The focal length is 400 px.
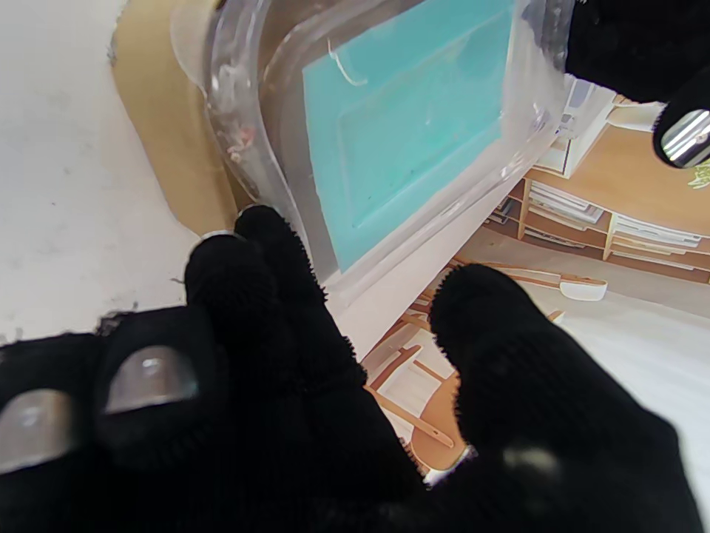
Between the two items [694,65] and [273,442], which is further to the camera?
[694,65]

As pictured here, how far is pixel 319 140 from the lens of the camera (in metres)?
0.129

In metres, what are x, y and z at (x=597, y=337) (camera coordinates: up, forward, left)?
(-0.085, 0.521, -0.281)

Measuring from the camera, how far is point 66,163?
0.124 meters

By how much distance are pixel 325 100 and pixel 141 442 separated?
103mm

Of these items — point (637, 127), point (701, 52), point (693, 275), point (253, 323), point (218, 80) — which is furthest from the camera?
point (637, 127)

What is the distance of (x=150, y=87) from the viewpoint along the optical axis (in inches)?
4.62

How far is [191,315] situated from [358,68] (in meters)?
0.090

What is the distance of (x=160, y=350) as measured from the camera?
0.209 feet

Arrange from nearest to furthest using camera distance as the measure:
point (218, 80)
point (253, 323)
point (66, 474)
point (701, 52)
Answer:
point (66, 474), point (253, 323), point (218, 80), point (701, 52)

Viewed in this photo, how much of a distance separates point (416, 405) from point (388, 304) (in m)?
0.143

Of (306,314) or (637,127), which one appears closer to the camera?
(306,314)

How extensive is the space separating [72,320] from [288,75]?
127 mm

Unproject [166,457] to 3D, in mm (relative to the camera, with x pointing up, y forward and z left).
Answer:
(-30, 60, 30)

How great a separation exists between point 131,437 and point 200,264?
40 millimetres

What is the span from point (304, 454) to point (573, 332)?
535mm

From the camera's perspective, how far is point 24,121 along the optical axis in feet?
0.361

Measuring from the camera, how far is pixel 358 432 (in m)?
0.083

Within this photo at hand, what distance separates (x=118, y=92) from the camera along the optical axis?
0.423 feet

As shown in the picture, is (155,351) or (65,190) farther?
(65,190)

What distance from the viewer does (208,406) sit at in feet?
0.207

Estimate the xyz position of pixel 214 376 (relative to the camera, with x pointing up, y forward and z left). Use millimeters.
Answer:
(-19, 65, 24)

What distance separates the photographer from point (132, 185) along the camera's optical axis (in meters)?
0.146
